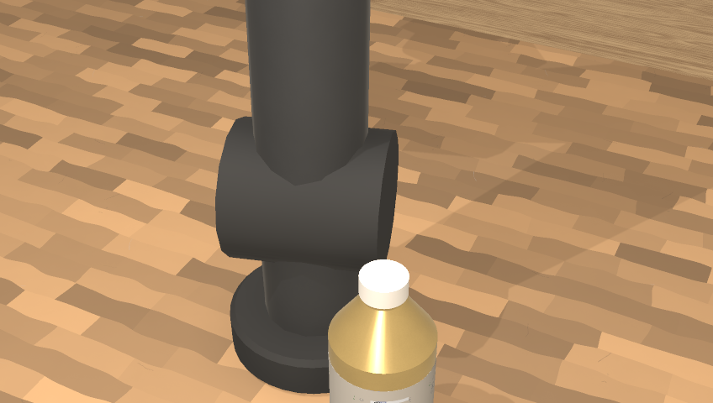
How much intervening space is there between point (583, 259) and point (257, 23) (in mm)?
389

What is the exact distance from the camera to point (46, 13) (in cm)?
120.4

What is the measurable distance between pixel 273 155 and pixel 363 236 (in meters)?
0.08

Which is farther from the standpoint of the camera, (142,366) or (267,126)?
(142,366)

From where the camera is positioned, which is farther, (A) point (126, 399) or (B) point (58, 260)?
(B) point (58, 260)

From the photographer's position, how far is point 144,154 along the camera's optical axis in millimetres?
934

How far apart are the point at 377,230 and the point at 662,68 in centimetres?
217.0

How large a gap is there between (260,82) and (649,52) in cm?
227.6

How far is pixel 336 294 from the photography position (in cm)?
65.6

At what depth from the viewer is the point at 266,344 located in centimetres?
66.8

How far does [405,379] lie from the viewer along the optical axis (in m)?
0.55

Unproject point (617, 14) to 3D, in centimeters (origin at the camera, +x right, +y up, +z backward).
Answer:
(80.4, 57.6, -283.8)

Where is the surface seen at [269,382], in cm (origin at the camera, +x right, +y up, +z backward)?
(-6.4, -13.3, -67.6)

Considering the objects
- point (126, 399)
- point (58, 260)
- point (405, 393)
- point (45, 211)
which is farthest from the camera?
point (45, 211)

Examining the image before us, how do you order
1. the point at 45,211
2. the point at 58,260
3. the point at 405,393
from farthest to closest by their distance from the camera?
the point at 45,211
the point at 58,260
the point at 405,393

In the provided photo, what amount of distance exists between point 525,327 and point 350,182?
22.6 cm

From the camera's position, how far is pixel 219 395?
67.4cm

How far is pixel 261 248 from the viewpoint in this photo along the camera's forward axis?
2.034 ft

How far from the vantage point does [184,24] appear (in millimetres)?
1177

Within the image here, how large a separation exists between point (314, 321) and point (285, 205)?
0.11 metres

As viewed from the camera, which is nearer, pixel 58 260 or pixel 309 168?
pixel 309 168

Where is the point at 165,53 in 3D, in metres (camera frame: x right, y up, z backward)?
(-0.231, 0.179, -1.113)

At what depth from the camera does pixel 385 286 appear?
0.54m
